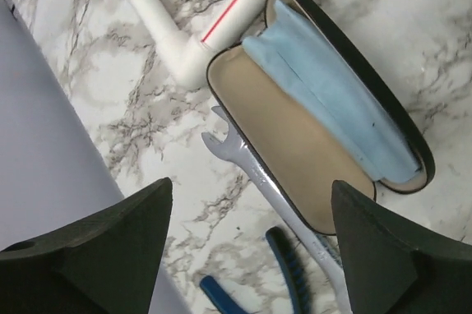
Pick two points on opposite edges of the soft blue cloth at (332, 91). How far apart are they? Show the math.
Actual span ≈ 14.5 cm
Endpoints: (268, 28), (415, 174)
Span in the image = √((415 − 268)² + (174 − 28)²) = 207 px
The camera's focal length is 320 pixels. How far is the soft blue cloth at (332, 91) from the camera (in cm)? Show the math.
Distance from the camera = focal length × actual span ÷ span in the image = 320 × 14.5 ÷ 207 = 22.4 cm
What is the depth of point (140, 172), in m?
0.368
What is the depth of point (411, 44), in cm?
21.2
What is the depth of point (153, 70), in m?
0.333
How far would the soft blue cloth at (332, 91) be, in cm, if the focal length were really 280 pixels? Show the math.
Distance from the camera = focal length × actual span ÷ span in the image = 280 × 14.5 ÷ 207 = 19.6 cm
